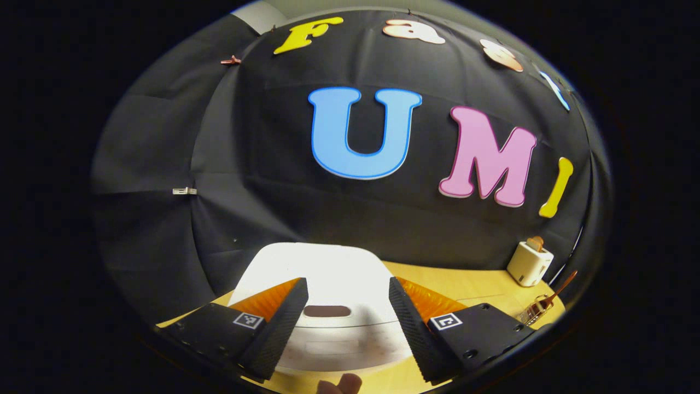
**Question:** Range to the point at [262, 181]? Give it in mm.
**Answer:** approx. 603 mm

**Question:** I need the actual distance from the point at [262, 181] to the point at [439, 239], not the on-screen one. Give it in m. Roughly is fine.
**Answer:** approx. 0.69 m

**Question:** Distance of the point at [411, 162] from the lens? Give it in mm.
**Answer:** approx. 463 mm

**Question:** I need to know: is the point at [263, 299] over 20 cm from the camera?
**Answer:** no

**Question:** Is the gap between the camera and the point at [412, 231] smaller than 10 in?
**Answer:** no

